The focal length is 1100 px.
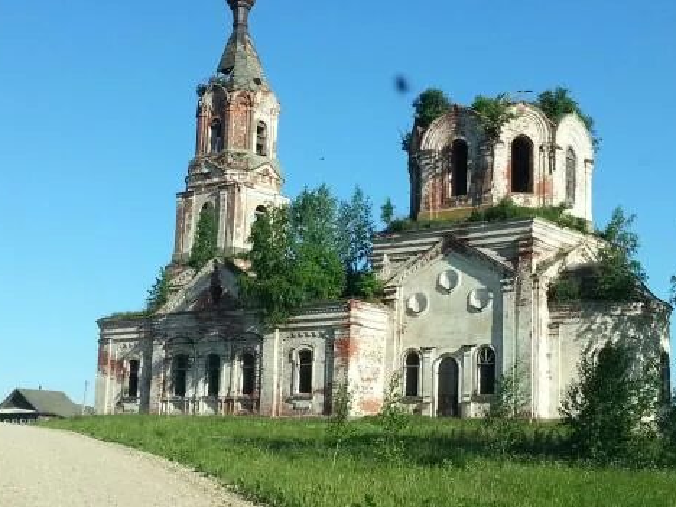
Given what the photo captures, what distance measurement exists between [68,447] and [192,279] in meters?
18.8

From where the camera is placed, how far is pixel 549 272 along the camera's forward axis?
109 feet

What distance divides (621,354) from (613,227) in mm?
14441

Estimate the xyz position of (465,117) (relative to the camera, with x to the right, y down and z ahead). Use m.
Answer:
(4.23, -4.50, 36.26)

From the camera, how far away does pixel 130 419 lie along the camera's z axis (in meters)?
33.2

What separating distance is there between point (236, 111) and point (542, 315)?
18167 mm

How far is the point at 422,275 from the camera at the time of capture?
1376 inches

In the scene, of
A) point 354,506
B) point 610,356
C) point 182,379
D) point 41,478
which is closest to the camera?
point 354,506

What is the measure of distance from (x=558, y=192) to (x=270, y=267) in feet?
31.9

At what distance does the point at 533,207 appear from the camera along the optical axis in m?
34.7

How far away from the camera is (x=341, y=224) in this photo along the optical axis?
43157mm

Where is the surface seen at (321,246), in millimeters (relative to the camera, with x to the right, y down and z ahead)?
(-584, -257, 38953)

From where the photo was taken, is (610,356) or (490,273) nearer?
(610,356)

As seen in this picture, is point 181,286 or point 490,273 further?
point 181,286

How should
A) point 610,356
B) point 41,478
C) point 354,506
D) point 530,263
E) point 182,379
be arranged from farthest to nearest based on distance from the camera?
point 182,379 → point 530,263 → point 610,356 → point 41,478 → point 354,506

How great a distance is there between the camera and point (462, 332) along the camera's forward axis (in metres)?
33.7

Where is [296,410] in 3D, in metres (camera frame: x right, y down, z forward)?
(-1.32, 5.07, 35.78)

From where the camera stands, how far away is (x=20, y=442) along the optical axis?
2302 cm

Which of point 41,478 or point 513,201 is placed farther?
point 513,201

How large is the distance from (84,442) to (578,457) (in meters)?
10.6

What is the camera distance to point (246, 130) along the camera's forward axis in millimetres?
45388

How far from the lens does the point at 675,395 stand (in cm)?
2125

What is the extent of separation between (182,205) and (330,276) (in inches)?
442
